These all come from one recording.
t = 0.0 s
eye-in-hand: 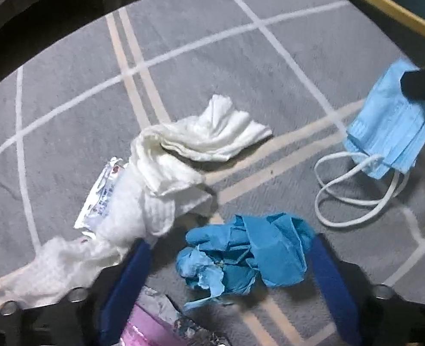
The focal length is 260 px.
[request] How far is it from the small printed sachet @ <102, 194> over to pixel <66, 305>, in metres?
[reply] 0.103 m
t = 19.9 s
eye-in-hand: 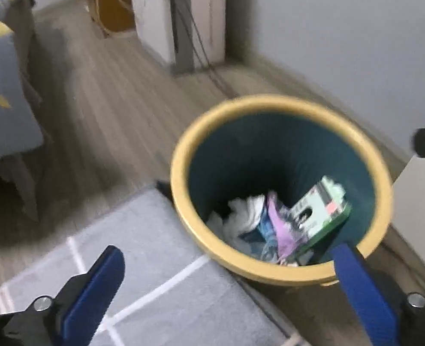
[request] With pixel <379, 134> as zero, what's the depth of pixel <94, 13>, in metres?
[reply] 0.594 m
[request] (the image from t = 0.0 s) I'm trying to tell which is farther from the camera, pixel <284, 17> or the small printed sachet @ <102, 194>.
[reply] pixel <284, 17>
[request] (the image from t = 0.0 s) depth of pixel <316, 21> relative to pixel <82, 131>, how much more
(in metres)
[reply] 0.029 m
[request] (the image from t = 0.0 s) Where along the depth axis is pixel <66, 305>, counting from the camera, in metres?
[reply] 0.067 m
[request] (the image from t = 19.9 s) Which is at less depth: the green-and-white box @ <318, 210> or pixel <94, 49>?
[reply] the green-and-white box @ <318, 210>
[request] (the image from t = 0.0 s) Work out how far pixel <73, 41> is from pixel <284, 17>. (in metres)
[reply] 0.220 m
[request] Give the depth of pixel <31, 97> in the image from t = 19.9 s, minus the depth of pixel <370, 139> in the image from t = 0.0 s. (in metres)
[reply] 0.495 m
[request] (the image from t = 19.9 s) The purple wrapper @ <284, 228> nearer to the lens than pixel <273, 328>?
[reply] no
